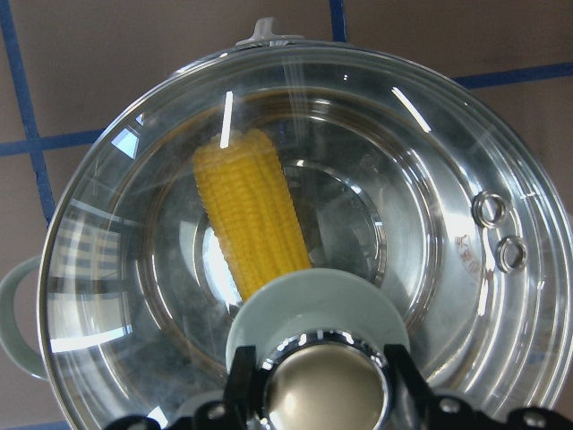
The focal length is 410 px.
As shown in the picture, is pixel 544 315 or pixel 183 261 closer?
pixel 544 315

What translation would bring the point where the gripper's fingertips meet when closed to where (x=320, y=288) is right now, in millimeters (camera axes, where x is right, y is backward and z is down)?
(0, -1, -30)

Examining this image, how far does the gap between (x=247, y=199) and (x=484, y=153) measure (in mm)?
124

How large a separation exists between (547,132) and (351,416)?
29.2 cm

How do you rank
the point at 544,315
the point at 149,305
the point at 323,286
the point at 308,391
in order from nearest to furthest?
the point at 308,391, the point at 323,286, the point at 544,315, the point at 149,305

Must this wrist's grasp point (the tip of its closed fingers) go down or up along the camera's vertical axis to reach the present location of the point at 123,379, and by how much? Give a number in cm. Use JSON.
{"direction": "down", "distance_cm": 2.8}

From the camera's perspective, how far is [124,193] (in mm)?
200

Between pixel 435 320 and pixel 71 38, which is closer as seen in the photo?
pixel 435 320

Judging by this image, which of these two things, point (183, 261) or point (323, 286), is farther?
point (183, 261)

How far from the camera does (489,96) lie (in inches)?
12.45

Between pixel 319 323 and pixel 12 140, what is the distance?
29.1 centimetres

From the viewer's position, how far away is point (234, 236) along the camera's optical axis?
23.7 cm

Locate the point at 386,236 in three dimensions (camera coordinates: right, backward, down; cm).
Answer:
(6.5, -28.5, 1.6)

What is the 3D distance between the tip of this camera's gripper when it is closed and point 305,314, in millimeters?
23

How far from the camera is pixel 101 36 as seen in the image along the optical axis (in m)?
0.302

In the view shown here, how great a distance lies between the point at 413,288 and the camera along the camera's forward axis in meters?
0.275

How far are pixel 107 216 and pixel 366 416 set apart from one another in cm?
14.5

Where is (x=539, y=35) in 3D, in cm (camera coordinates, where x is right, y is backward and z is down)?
(18.6, -30.9, -13.3)

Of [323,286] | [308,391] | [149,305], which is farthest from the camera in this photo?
[149,305]

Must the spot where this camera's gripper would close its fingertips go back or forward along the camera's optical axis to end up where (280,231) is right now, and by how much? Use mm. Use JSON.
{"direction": "forward", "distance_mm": 79}

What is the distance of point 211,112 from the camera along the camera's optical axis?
19.6 centimetres

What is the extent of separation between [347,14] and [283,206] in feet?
0.530

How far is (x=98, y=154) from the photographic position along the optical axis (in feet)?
0.607

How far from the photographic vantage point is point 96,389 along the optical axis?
205 millimetres

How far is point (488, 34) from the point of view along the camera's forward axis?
1.012 feet

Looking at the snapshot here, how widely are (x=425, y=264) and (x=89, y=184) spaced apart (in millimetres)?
202

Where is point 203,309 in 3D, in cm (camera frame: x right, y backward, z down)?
(-6.0, -27.9, 6.6)
